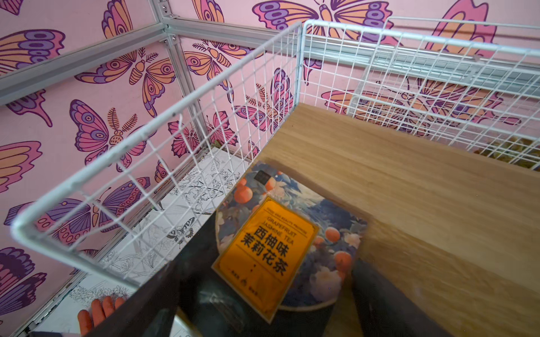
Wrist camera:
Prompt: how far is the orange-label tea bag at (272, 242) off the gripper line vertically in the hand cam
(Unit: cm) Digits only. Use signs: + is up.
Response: 0.5

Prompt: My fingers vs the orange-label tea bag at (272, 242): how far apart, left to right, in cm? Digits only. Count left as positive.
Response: -0.3

